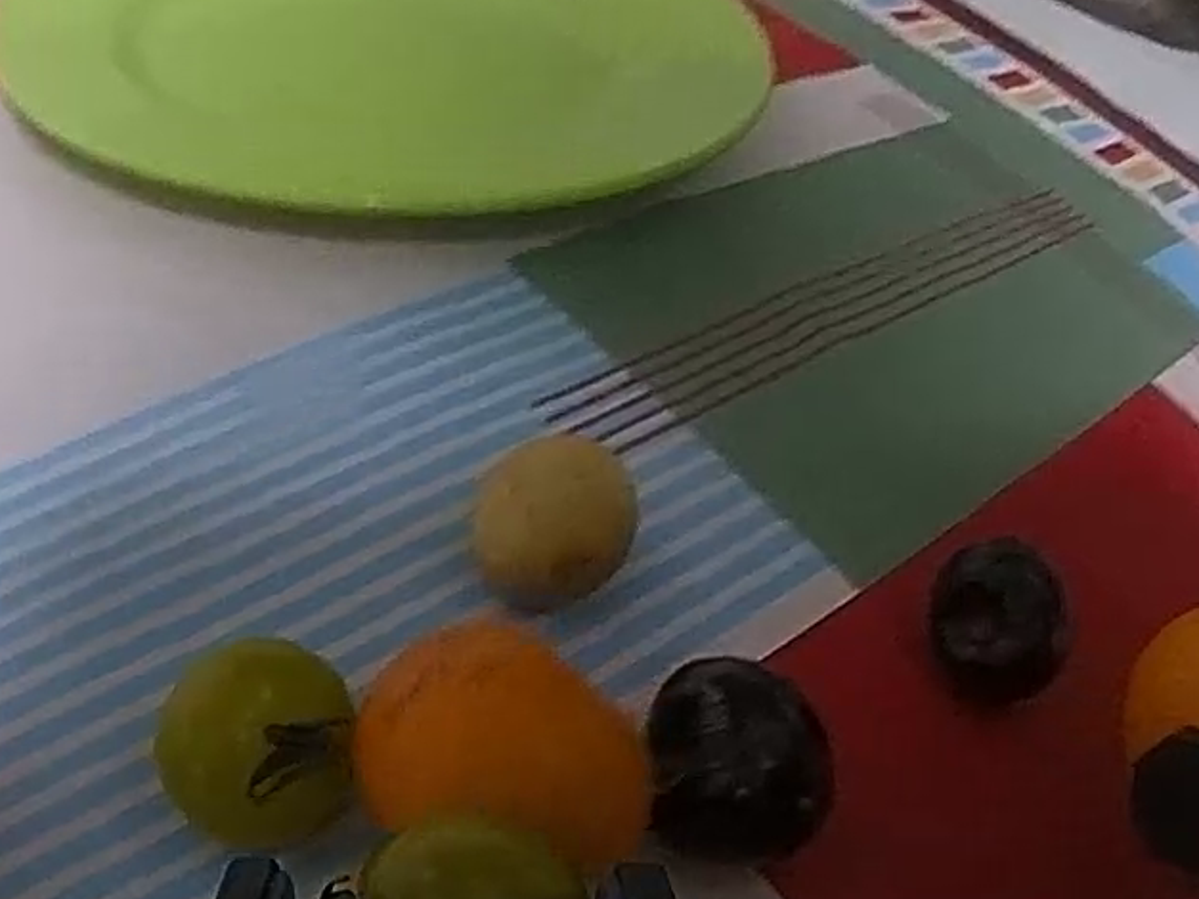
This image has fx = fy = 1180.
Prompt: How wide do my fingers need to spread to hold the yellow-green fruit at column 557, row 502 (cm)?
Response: 2.6 centimetres

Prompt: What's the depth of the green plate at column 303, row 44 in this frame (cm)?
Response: 29.8 centimetres

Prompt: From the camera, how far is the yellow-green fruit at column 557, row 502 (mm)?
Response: 182 millimetres

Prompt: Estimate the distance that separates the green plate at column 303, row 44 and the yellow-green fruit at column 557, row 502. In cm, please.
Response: 18.9 centimetres

